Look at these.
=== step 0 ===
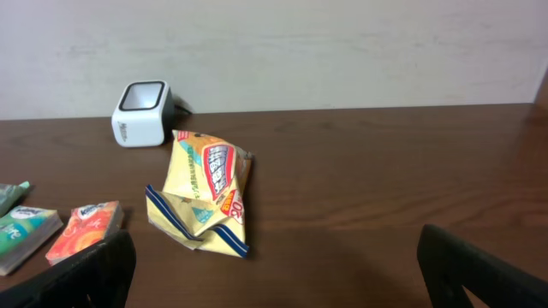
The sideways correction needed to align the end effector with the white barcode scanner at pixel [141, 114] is 0.224 meters left.
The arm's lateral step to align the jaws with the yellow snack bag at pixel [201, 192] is 0.084 meters left.
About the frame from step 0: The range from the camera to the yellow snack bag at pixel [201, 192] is 0.329 meters.
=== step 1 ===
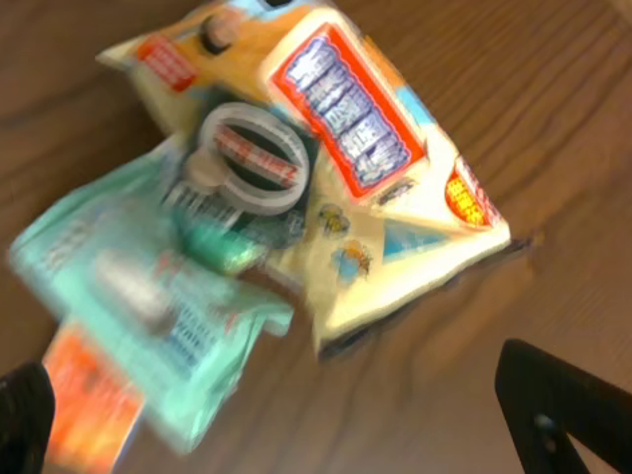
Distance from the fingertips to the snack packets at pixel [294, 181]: 0.130 meters.
